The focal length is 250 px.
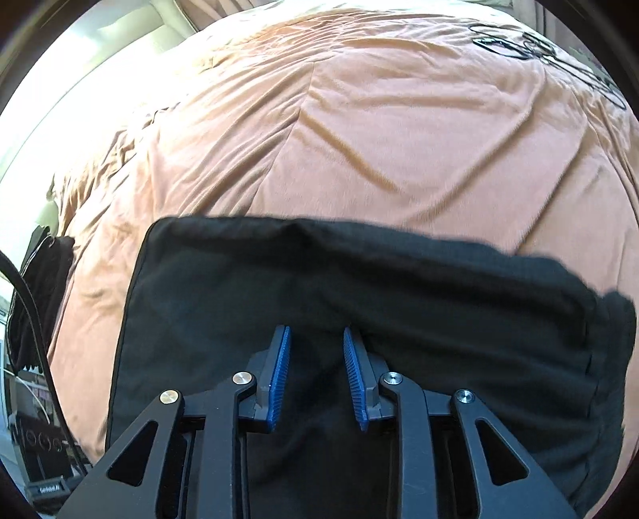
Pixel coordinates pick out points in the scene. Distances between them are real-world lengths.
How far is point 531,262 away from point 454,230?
53mm

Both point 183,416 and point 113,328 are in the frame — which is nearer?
point 183,416

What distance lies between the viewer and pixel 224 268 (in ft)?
0.56

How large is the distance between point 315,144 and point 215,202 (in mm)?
100

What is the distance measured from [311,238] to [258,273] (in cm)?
4.3

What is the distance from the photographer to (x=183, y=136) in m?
0.29

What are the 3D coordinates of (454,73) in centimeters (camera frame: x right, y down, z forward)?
(14.1, -20.9, 17.6)

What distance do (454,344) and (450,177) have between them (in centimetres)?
10.4

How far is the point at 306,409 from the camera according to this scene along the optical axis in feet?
0.41

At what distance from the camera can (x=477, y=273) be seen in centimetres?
11.7

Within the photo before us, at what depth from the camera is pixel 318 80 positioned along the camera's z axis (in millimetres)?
226

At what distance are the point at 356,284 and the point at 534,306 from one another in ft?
0.35

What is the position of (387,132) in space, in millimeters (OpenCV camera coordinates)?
(54, -111, 174)

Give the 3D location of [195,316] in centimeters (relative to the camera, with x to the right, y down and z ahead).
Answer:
(-8.4, 2.9, 16.4)

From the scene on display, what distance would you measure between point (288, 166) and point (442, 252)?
0.13m

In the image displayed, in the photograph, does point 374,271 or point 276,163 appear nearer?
point 374,271

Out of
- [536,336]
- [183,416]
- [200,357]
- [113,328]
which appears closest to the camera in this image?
[183,416]

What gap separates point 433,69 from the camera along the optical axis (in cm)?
18.4

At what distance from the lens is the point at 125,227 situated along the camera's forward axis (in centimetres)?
26.4

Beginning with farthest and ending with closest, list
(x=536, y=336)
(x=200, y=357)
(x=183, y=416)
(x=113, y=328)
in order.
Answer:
1. (x=113, y=328)
2. (x=200, y=357)
3. (x=536, y=336)
4. (x=183, y=416)

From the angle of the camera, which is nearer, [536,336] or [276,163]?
[536,336]

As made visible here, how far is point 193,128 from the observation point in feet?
0.94

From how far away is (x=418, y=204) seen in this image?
145 mm
